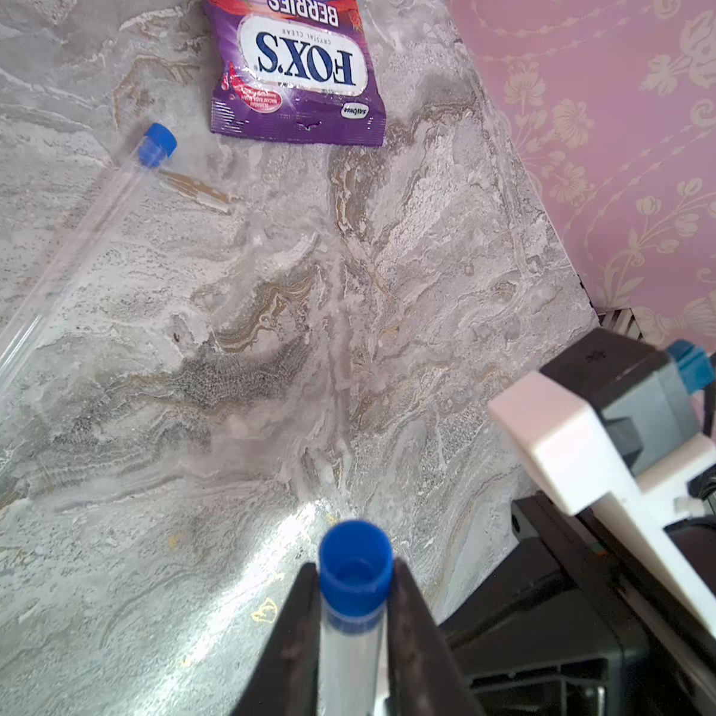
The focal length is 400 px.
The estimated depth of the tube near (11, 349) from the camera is 194 mm.
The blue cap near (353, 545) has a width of 15 mm.
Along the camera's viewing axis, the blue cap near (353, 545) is 87 mm out.
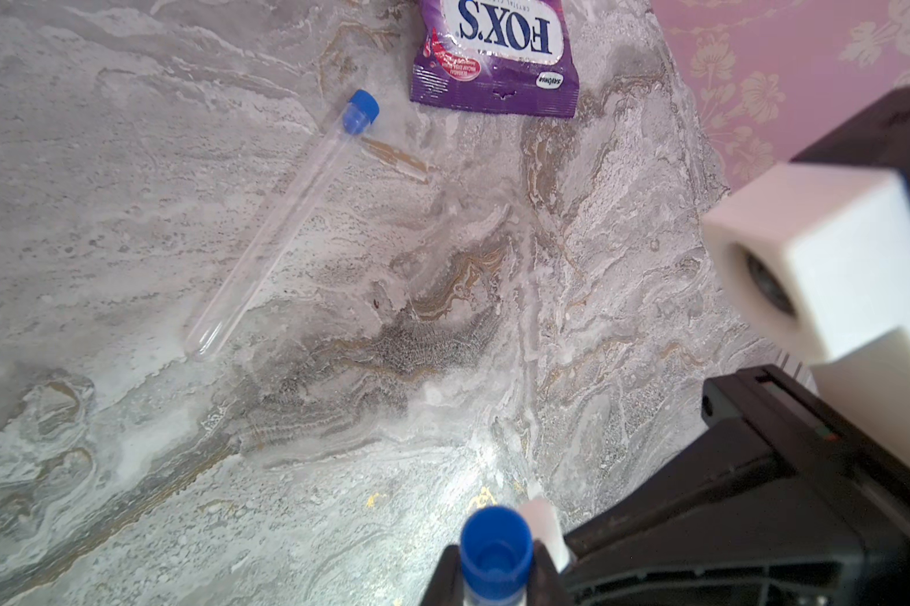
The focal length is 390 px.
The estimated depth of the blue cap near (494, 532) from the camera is 87 mm.
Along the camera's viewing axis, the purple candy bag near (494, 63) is 254 mm out.
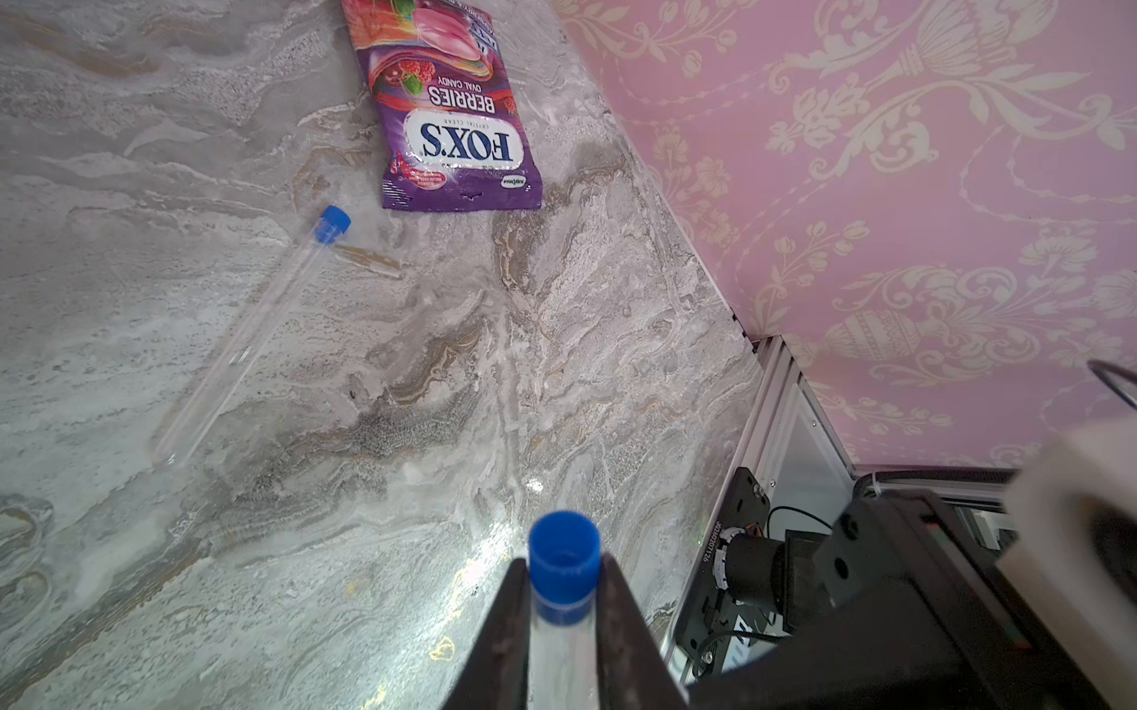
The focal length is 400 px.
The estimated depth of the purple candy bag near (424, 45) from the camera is 279 mm.
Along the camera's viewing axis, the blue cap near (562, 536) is 87 mm out.
